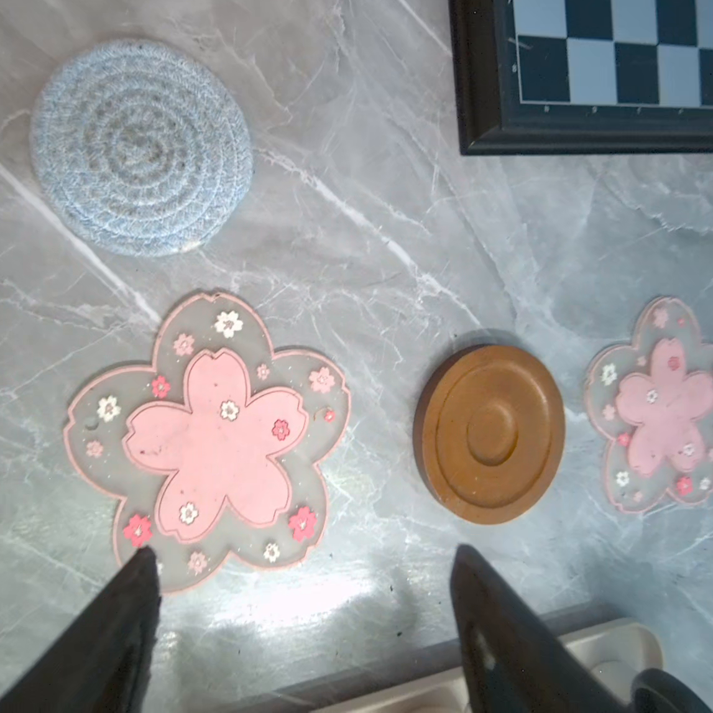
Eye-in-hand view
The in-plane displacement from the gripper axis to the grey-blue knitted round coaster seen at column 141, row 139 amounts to 8.3 centimetres to the left and 7.4 centimetres up.
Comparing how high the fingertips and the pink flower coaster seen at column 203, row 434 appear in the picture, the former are lower.
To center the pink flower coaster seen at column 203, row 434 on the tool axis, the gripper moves 5.5 centimetres to the left and 6.5 centimetres down.
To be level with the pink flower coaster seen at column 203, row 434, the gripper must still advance 12.4 centimetres.
